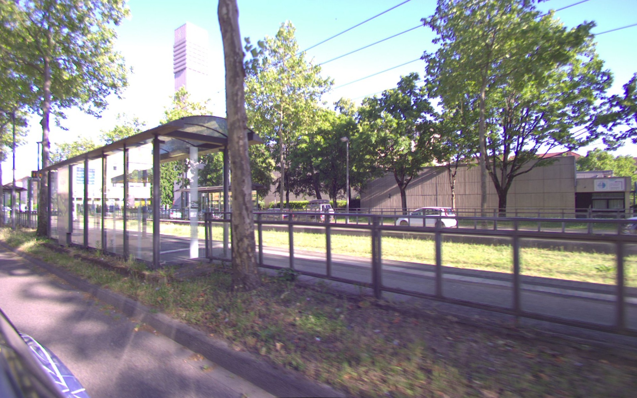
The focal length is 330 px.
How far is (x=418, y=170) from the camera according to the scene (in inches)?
1300

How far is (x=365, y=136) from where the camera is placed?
1111 inches

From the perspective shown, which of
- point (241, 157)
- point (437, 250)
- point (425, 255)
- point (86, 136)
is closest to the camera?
point (241, 157)

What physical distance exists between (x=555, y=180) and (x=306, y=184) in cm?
3066

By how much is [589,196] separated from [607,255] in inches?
1060

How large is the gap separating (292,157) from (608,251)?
31397 millimetres

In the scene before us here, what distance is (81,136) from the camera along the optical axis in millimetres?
45824

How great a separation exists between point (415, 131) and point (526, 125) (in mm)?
9106

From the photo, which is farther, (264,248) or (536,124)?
(536,124)

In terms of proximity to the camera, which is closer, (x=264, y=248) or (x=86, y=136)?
(x=264, y=248)

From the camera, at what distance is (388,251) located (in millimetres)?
9873

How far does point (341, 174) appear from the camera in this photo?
41096 mm

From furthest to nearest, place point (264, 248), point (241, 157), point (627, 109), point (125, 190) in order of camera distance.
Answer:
1. point (627, 109)
2. point (264, 248)
3. point (125, 190)
4. point (241, 157)

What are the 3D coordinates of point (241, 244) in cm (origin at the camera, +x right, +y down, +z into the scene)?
(-262, 166, 1201)

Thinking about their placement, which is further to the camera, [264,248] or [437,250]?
[264,248]

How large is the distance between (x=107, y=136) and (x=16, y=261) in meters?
32.0

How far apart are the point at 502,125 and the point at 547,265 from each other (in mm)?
23552

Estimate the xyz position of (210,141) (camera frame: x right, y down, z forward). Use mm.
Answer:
(-2027, -1083, 6492)

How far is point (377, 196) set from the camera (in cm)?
4277

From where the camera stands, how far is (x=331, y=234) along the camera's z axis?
4.28m

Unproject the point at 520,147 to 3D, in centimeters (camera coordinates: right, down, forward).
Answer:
(1660, -397, 2657)

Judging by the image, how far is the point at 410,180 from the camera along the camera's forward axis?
32.2 meters

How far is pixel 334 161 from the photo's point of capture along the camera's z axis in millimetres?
35232
